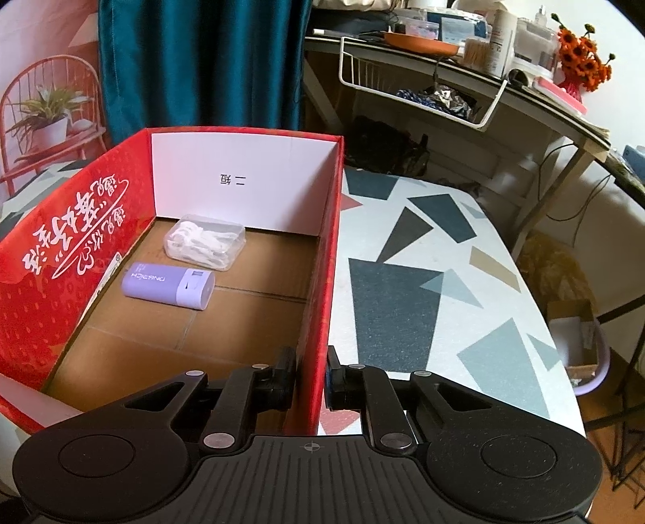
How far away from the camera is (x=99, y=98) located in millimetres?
735

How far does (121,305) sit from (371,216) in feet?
1.096

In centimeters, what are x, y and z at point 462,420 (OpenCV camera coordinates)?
(3.7, 3.3, 5.9)

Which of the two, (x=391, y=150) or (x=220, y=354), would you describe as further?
(x=391, y=150)

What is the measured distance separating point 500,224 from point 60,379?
1.292 meters

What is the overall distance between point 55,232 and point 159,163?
160 millimetres

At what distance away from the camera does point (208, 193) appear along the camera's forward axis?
0.318 meters

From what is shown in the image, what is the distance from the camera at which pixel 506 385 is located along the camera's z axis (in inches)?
9.27

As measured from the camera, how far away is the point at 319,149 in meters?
0.282

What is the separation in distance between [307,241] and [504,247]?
0.323m

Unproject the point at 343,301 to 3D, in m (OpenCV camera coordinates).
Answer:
(0.035, 0.019, 0.292)

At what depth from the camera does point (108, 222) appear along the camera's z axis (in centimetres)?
24.8

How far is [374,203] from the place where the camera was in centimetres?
44.1

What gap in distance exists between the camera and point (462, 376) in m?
0.241

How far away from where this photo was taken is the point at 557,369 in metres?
0.250

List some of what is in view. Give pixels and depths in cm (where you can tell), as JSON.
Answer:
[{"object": "wire basket", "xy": [423, 93]}, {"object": "purple power bank", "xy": [169, 284], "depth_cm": 24.7}, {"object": "red cardboard box", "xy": [329, 250]}, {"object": "teal curtain", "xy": [201, 60], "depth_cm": 42.4}]

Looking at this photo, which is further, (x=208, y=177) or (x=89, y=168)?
(x=208, y=177)

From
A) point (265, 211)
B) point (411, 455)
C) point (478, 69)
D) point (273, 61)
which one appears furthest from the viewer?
point (273, 61)
